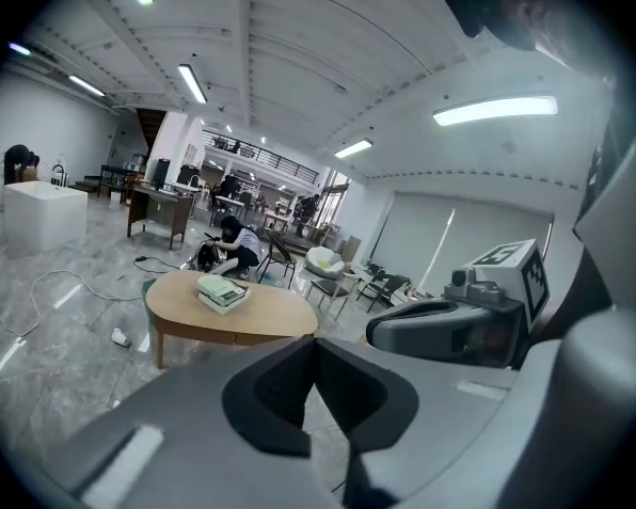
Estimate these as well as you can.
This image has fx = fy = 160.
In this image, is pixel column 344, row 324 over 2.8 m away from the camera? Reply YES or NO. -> NO.
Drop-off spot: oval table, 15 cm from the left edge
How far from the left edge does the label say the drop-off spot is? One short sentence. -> The label says it is 15 cm from the left edge.
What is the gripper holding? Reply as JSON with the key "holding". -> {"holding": null}
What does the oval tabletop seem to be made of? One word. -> Wood
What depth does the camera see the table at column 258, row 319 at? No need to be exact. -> Around 0.8 m.
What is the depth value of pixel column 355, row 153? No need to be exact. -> Around 3.5 m.
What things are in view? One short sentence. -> There are tables, chairs, a crouching person, a large white box-like block, cables on the floor and ceiling lights.
